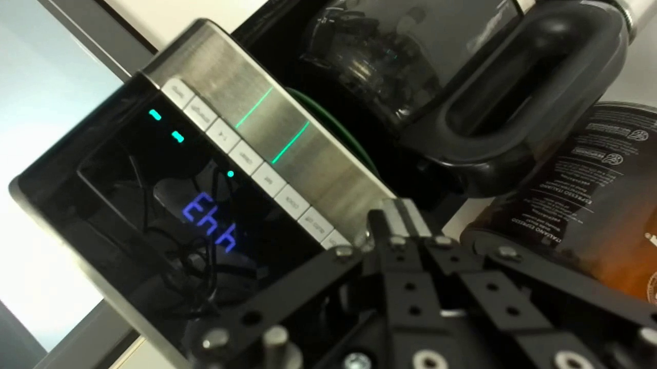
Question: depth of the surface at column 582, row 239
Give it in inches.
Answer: About 11.6 in.

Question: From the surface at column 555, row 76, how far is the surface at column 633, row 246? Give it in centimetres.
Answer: About 16.5 cm.

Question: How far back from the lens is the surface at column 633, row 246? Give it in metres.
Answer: About 0.279 m.

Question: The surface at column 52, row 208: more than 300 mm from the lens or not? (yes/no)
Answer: No.

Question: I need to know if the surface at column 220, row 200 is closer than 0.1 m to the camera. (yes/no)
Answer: No.

